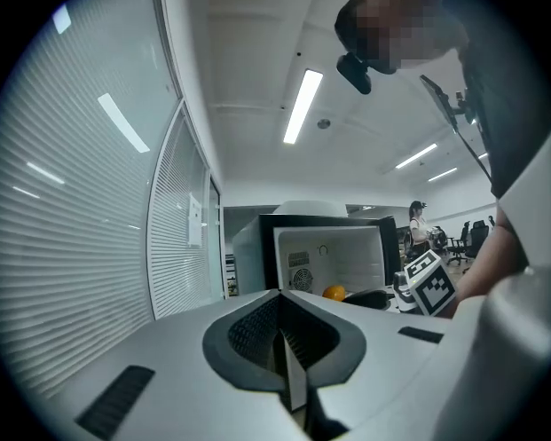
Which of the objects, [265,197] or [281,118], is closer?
[281,118]

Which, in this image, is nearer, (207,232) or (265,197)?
(207,232)

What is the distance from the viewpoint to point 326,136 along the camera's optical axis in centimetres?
259.0

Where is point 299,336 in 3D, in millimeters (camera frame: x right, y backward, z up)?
(17, -76, -82)

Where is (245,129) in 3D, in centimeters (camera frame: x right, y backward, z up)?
(-59.6, -233.4, 180.6)

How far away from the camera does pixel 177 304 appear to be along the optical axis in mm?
680

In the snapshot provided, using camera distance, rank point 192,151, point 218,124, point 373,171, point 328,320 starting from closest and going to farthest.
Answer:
point 328,320
point 192,151
point 218,124
point 373,171

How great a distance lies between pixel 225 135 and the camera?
94.24 inches

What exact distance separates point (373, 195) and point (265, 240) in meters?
4.543

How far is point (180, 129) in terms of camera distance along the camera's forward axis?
885mm

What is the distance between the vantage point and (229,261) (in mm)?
2859

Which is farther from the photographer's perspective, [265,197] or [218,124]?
[265,197]

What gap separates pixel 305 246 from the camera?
48.7cm

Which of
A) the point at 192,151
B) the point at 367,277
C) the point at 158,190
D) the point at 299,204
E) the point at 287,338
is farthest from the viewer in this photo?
the point at 192,151

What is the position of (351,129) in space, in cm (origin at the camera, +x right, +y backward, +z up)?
(164.5, -237.0, 198.3)

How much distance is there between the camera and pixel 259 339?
75 millimetres

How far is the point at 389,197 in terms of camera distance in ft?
12.010

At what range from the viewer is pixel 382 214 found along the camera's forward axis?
4069 millimetres

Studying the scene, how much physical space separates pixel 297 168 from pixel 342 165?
55.67 inches

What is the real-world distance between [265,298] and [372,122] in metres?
3.593

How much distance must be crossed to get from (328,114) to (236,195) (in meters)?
2.518

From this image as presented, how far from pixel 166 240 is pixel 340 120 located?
3273mm

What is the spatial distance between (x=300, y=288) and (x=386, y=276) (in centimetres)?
29.6
